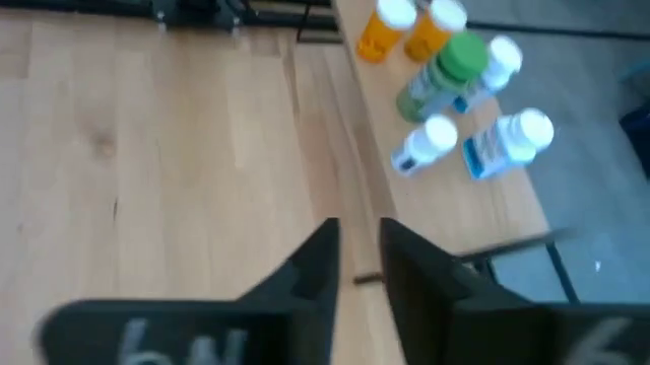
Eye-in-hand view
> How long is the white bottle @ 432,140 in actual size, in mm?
71 mm
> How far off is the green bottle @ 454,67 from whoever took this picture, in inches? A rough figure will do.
12 in
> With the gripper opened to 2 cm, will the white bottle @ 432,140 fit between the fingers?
no
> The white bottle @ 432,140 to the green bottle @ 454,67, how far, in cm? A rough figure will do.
7 cm
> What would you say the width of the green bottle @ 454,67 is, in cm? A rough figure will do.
4 cm
